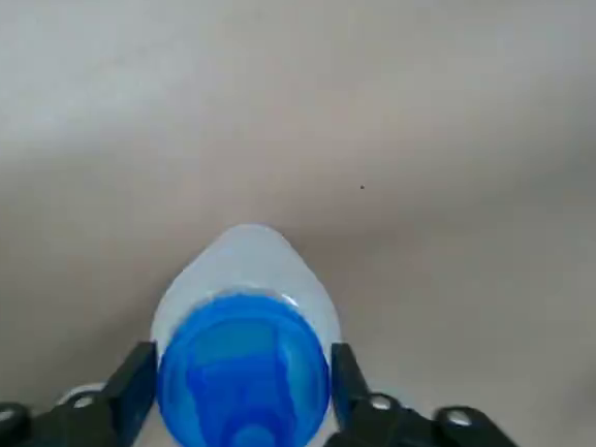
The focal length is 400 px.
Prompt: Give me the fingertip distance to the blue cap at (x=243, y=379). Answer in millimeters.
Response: 32

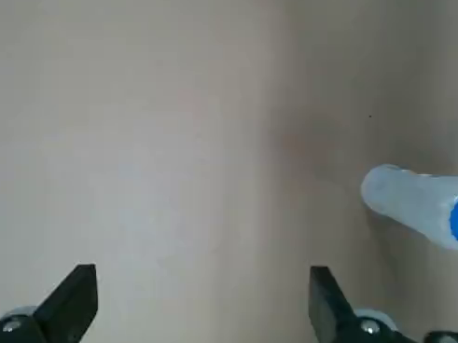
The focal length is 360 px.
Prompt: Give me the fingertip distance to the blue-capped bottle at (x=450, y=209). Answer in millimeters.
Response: 372

